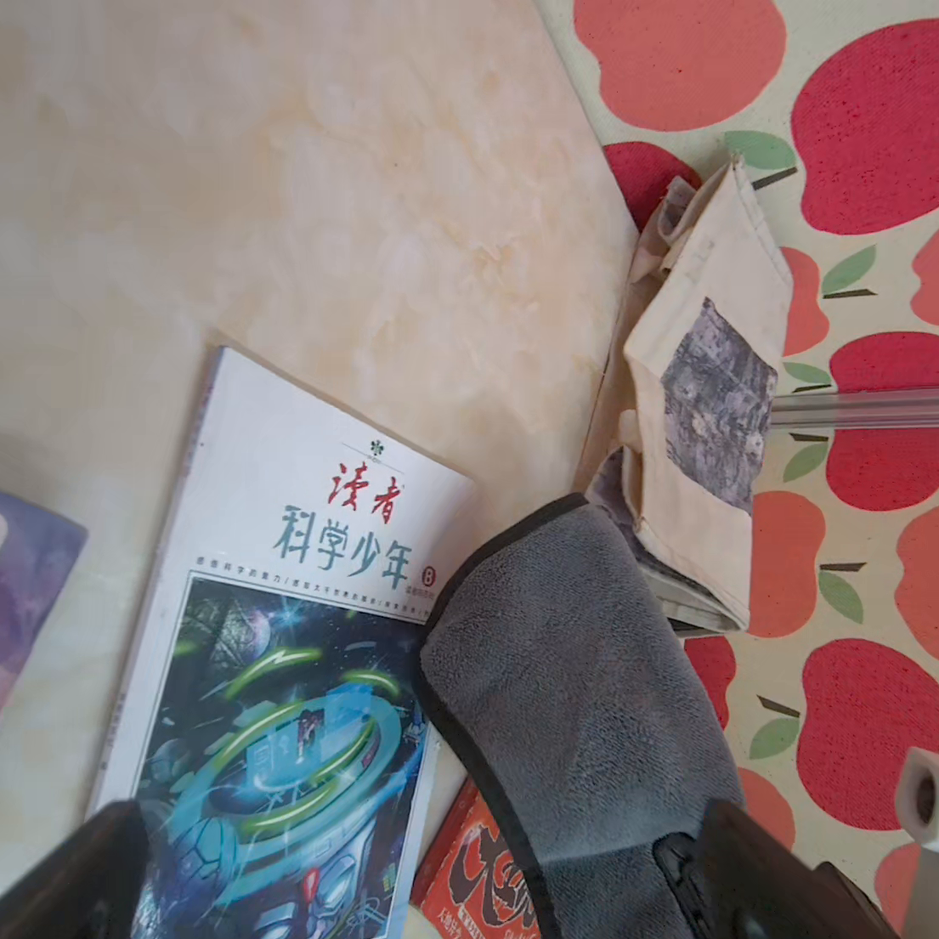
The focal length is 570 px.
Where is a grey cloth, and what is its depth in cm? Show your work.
Location: (564, 698)
Edges: (498, 822), (716, 720)
Size in pixels = sqrt((716 - 498)^2 + (822 - 720)^2) = 241 px
Actual size: about 10.4 cm
Depth = focal length * actual size / size in pixels = 570 * 10.4 / 241 = 24.6 cm
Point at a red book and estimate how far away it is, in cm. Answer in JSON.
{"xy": [468, 894], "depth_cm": 35.3}
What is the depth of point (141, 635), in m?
0.209
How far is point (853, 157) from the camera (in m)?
0.478
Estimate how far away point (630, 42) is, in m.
0.440
